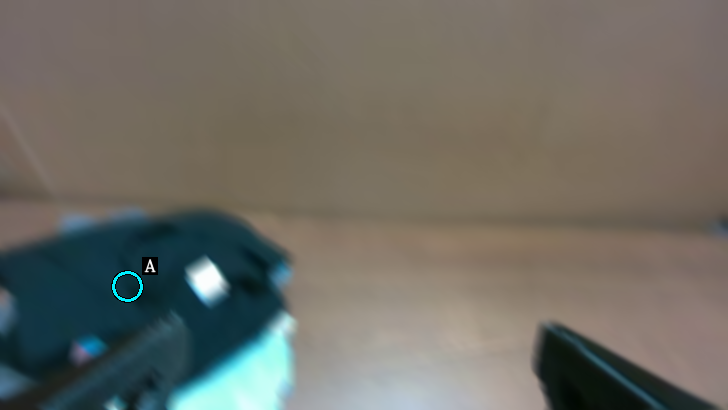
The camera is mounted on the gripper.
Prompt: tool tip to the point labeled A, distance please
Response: approx. 0.348 m

